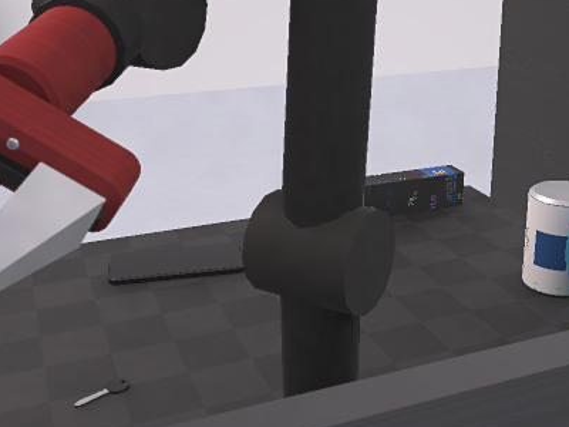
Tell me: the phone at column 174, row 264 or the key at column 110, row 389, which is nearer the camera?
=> the key
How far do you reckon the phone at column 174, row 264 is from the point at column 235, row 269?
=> 2.8 inches
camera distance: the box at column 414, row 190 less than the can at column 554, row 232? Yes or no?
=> no
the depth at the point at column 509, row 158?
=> 87.7 inches
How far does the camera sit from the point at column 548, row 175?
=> 81.6 inches
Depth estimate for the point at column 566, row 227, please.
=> 32.2 inches
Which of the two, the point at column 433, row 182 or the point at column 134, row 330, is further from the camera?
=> the point at column 433, row 182
